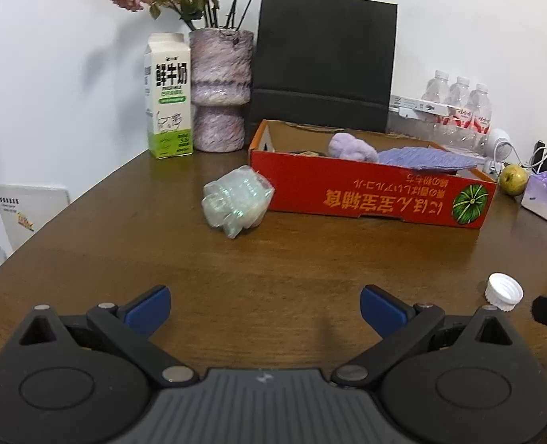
How far away does pixel 326,20 sit from the point where this was shot, in centimetres?
Answer:
43.3 centimeters
Along the optical axis, what's the offset from pixel 408,235 to pixel 164,184, in centimetres?
Answer:
8.3 centimeters
Does pixel 370,220 fall at a range of less than 44 centimeters from the camera? Reply YES or NO.
Answer:
YES
